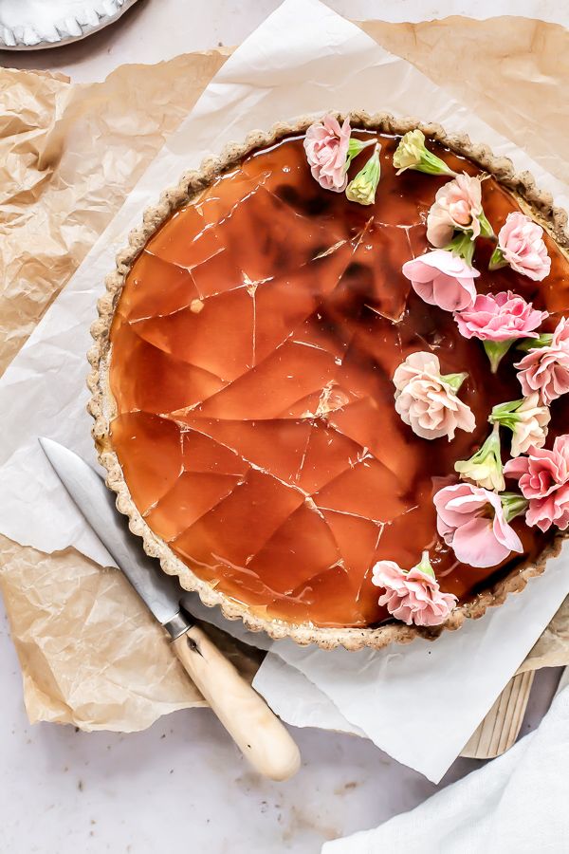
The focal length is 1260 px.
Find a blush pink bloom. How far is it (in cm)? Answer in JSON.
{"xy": [500, 318], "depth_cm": 55.4}
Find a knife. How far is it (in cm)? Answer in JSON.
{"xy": [178, 623], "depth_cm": 62.6}
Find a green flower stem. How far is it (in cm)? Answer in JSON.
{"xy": [485, 463], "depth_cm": 56.2}
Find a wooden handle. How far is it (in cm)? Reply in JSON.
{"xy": [239, 707], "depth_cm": 61.9}
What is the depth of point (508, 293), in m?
0.566
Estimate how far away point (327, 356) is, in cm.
57.2
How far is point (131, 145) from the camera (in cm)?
65.5
